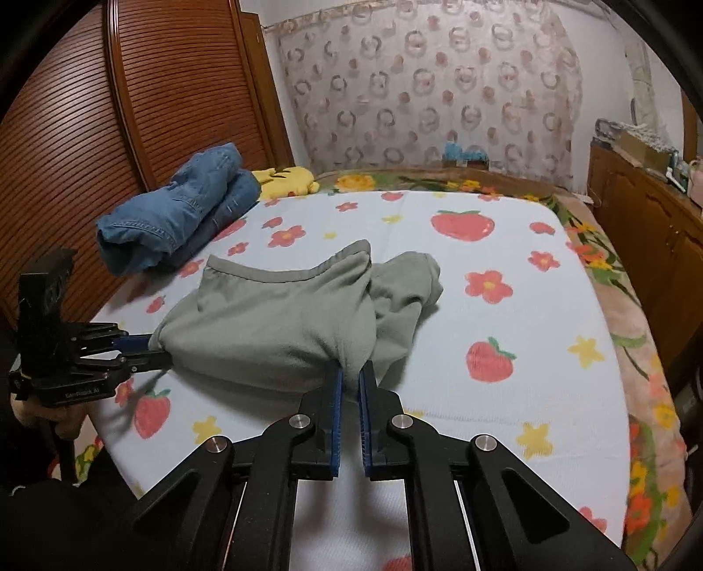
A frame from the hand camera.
Q1. What depth does the camera see pixel (x=474, y=103) at in millimeters?
A1. 1379 millimeters

Q2. Say which is more distant from the camera: pixel (x=480, y=172) or pixel (x=208, y=164).
A2. pixel (x=480, y=172)

Q3. Estimate how far pixel (x=480, y=172) lies from pixel (x=400, y=225) in the physical scene. Measure in millimeters.
A3. 1231 millimeters

Q4. So how far away from us is pixel (x=400, y=225) in this picture in millimeters?
A4. 316 millimeters

Q5. Pixel (x=375, y=470) and pixel (x=469, y=386): which one is nearer to the camera?
A5. pixel (x=375, y=470)

Q6. Please tell me the depth of pixel (x=292, y=381) as seen from the camera. Measure in millimeters.
A6. 155 millimeters

Q7. If I drew a straight line from pixel (x=474, y=103) to pixel (x=469, y=386), how long would it be in millimeters?
A7. 2010 millimeters

